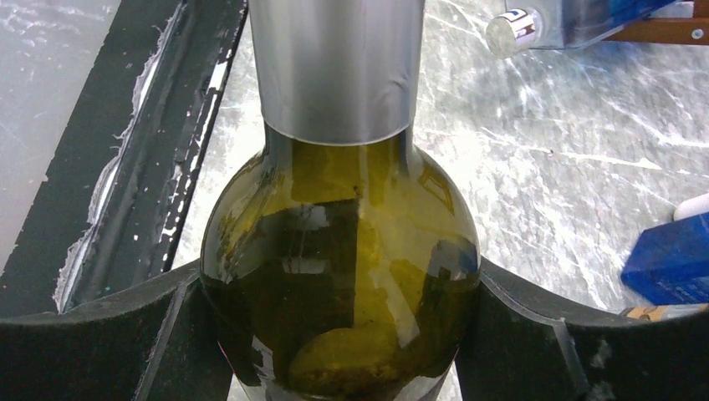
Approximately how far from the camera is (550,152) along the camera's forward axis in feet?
1.15

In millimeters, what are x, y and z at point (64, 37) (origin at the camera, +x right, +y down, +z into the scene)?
(-282, -154, 341)

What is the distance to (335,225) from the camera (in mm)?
72

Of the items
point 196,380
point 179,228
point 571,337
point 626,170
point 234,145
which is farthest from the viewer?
point 626,170

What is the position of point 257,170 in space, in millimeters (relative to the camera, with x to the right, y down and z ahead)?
(-23, -6, 81)

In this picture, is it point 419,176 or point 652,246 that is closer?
point 419,176

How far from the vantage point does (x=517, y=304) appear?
0.254ft

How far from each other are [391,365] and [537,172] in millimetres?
316

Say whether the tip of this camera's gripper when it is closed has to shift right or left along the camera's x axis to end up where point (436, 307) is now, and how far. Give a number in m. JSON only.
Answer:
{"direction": "right", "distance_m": 0.022}

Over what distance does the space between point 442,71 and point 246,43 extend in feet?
0.66

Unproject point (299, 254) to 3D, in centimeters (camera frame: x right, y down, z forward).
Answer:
(-1.2, 1.1, 7.2)

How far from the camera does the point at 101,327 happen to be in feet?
0.20

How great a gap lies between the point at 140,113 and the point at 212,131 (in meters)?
0.07

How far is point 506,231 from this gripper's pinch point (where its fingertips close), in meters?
0.22

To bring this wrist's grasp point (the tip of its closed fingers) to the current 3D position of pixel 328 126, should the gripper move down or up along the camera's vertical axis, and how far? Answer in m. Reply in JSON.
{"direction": "up", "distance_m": 0.032}

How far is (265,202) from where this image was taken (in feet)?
0.25

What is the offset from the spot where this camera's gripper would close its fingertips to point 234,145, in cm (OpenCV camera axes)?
(-10.8, -6.6, 17.5)

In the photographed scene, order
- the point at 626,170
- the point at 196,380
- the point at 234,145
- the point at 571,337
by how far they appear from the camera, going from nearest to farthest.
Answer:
1. the point at 571,337
2. the point at 196,380
3. the point at 234,145
4. the point at 626,170

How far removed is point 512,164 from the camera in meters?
0.34

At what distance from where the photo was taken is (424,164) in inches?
3.31

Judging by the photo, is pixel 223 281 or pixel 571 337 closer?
pixel 571 337

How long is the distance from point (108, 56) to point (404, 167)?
0.38 meters

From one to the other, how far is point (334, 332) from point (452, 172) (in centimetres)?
28.1

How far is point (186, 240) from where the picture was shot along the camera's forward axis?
0.967ft

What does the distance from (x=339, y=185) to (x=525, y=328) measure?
0.145 feet

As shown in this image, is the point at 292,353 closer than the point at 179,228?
Yes

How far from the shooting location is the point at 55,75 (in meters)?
0.33
